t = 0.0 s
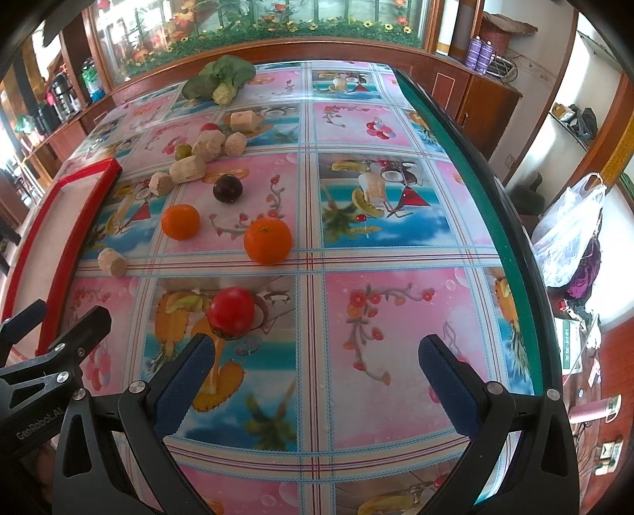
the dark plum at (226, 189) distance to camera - 20.3 centimetres
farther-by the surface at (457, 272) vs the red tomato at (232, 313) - 3.9 centimetres
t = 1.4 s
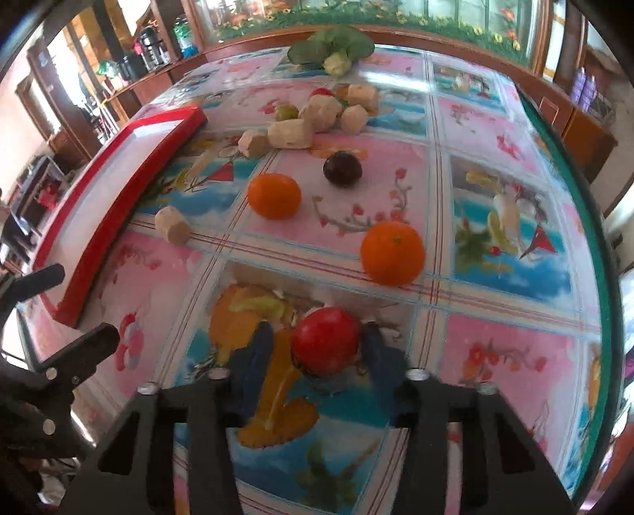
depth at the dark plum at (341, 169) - 16.0 centimetres
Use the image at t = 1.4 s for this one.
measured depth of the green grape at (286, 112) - 20.5 centimetres
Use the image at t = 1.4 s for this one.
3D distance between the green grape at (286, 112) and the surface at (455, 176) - 16.8 centimetres
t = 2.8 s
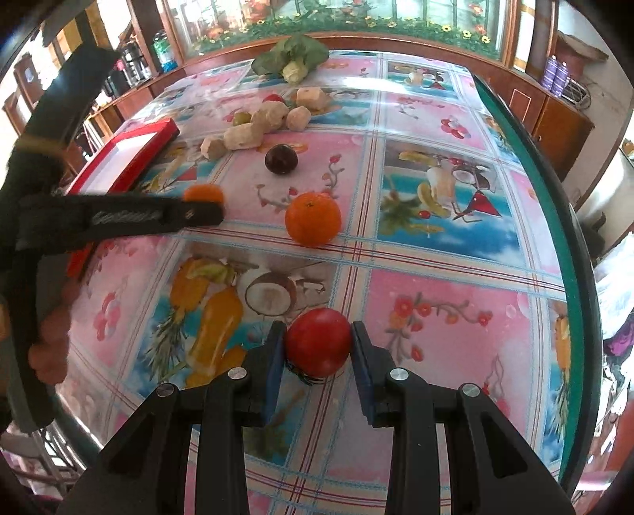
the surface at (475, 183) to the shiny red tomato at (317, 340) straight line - 19.5 centimetres
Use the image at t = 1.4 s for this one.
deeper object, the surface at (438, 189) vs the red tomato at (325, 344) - the surface at (438, 189)
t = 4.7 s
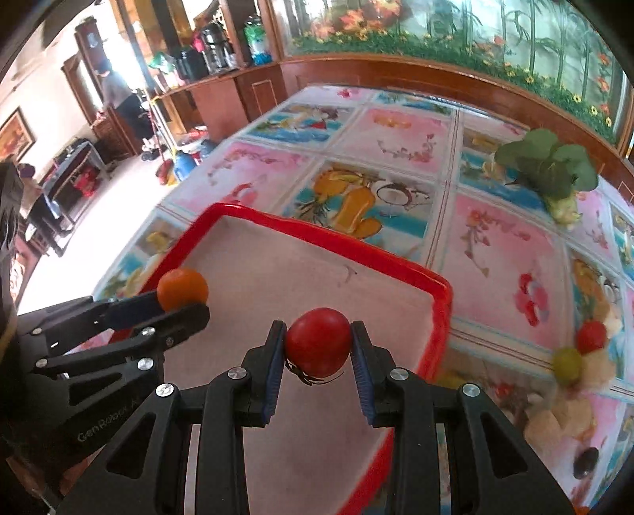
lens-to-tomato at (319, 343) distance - 10.3 centimetres
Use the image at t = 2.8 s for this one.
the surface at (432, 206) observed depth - 16.9 centimetres
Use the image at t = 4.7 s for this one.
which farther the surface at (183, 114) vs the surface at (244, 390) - the surface at (183, 114)
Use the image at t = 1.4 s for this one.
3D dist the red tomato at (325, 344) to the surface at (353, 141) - 17.7 centimetres
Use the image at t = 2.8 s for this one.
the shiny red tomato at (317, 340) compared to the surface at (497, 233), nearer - the shiny red tomato at (317, 340)
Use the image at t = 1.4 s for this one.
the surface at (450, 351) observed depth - 11.3 centimetres
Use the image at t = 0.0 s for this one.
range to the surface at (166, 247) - 19.4 centimetres
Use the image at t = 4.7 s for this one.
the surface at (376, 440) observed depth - 10.8 centimetres
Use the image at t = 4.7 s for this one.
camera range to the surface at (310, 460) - 10.6 centimetres
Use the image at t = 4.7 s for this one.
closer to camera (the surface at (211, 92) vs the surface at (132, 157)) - the surface at (211, 92)
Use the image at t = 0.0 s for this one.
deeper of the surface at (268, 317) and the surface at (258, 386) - the surface at (268, 317)
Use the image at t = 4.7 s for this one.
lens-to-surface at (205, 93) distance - 105.3 centimetres
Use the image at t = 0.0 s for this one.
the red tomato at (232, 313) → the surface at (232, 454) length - 9.5 centimetres
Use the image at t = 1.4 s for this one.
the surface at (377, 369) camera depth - 8.3 centimetres
